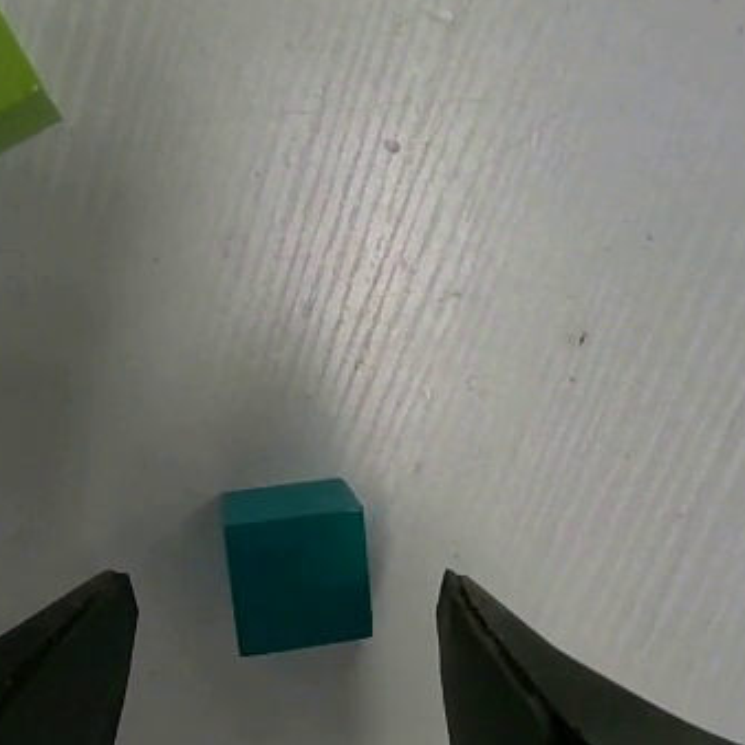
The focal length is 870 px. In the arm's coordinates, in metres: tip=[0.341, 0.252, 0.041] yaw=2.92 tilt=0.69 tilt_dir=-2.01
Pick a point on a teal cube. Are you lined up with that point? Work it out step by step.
Teal cube: at (298, 543)
Spot straight below the gripper: (281, 591)
Error right in the picture ~ 0.003 m
Error up in the picture ~ 0.009 m
Picture right, in the arm's axes = (cos(yaw), sin(yaw)) = (cos(2.92), sin(2.92)) = (-0.976, 0.220)
Picture up, in the arm's axes = (-sin(yaw), cos(yaw)) = (-0.220, -0.976)
Move = error right * picture right + error up * picture up = 0.003 * (-0.976, 0.220) + 0.009 * (-0.220, -0.976) = (-0.005, -0.008) m
Target = tip + move = (0.341, 0.252) + (-0.005, -0.008) = (0.336, 0.244) m
Length of the move = sqrt((-0.005)**2 + (-0.008)**2) = 0.009 m
Lined up (within 0.02 m)? 0.009 < 0.02, so yes
